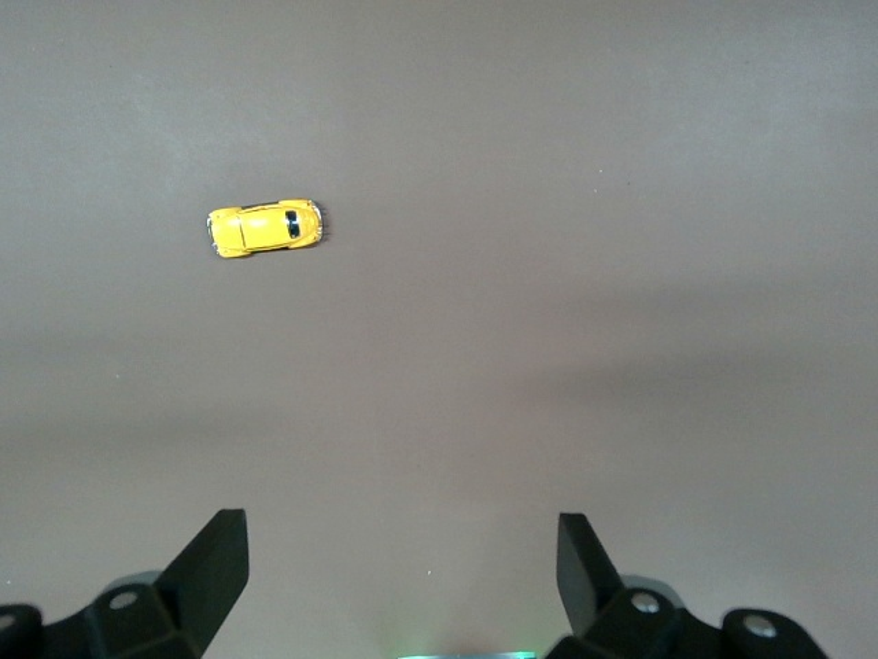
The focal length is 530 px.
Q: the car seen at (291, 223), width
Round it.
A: 0.04 metres
